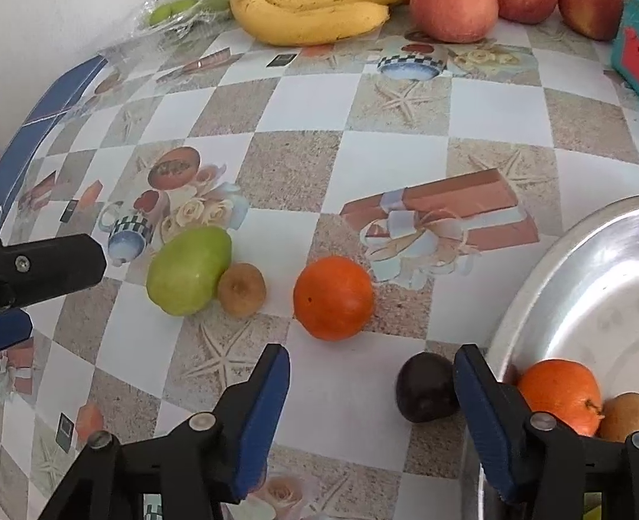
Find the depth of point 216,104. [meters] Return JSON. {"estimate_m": 0.278}
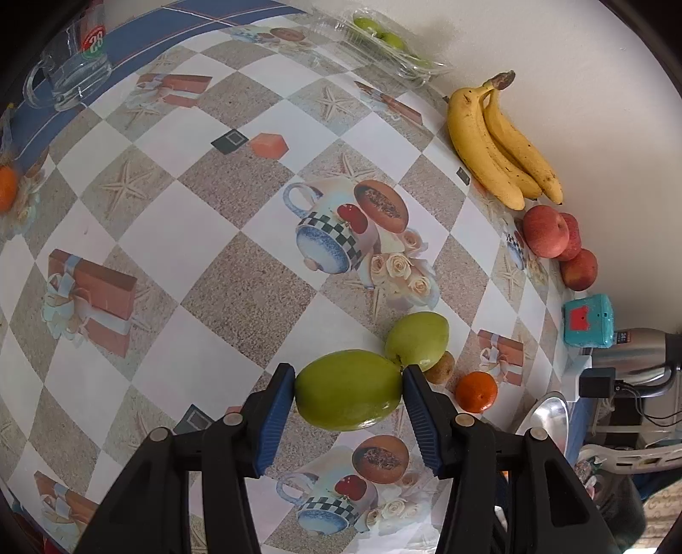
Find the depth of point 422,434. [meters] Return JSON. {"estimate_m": 0.081}
